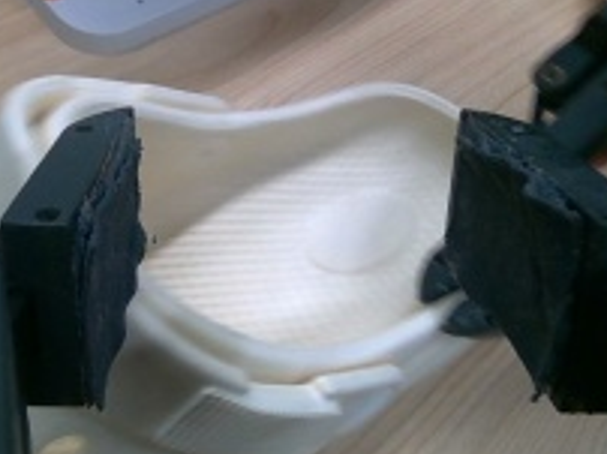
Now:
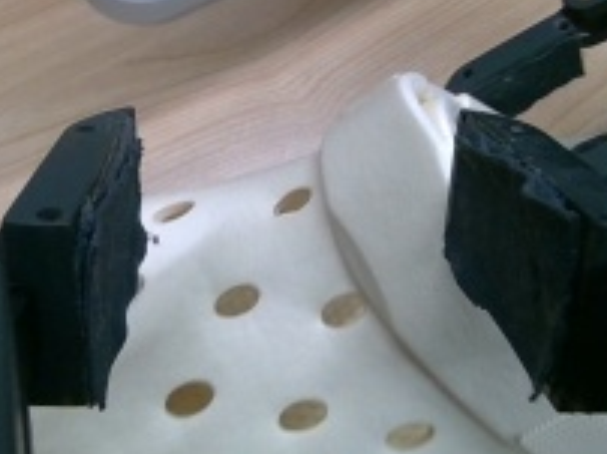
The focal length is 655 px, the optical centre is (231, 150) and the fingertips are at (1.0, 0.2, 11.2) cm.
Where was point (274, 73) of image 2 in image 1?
[234, 100]
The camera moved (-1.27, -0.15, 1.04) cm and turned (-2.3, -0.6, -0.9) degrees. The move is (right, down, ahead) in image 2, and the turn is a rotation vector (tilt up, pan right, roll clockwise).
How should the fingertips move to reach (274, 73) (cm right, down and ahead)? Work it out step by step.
Same point in image 1: (234, 100)
Lens distortion: small
With the camera's turn undone = (234, 100) rotated by (2.3, 0.6, 0.9) degrees = (242, 74)
Parallax in x = 242 − 274 = -32 px
Pixels from centre = 242 − 231 = 11 px
Depth = (focal length × move right − pixels from centre × move ahead) / parallax = (655 × (-1.27) − 11 × 1.04) / (-32) = (-831.85 − 11.44) / (-32) = -843.29 / (-32) = 26.4 cm
Right of the camera = (x − centre x) × depth / focal length = (274 − 231) × 26.4 / 655 = 1.7 cm
Down from the camera = (y − centre y) × depth / focal length = (73 − 150) × 26.4 / 655 = -3.1 cm
Offset = (right, down, depth) − fingertips = (1.7, -3.1, 26.4) − (1.0, 0.2, 11.2) = (0.7, -3.3, 15.2) cm
Would closing now pinch that exact spot? no
